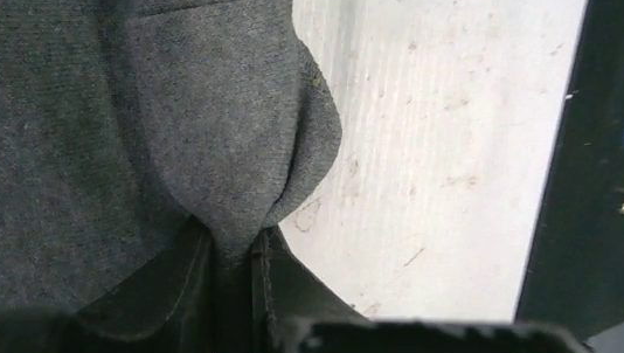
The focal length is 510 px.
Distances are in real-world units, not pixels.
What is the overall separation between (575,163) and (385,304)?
0.439 feet

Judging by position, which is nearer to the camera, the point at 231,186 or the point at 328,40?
the point at 231,186

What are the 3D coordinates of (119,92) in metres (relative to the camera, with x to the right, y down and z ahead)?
(-0.047, -0.020, 0.119)

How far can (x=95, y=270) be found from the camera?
0.416ft

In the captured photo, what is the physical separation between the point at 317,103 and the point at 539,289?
0.210 metres

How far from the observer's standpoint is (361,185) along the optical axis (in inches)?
7.37

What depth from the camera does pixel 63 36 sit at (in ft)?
0.360

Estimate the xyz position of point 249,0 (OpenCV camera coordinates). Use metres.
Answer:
(-0.015, -0.041, 0.116)

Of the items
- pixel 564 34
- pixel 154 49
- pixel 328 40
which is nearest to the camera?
pixel 154 49

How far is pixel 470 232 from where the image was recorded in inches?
9.29

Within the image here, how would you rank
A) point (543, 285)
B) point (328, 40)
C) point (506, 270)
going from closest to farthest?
point (328, 40) < point (506, 270) < point (543, 285)

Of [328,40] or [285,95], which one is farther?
[328,40]

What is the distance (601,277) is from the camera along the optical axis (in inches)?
12.92

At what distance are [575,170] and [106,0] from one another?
24.7cm

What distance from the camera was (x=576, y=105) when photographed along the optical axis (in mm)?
259

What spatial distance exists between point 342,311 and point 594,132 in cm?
24.2

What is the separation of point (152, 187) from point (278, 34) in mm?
51

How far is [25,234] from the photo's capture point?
11.6cm

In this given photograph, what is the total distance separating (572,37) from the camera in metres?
0.242

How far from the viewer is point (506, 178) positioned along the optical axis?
0.793 ft

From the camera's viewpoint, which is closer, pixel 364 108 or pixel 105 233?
pixel 105 233

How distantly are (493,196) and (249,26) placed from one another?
0.162m

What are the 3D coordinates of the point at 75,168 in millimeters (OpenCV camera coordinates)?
(-58, -2, 118)
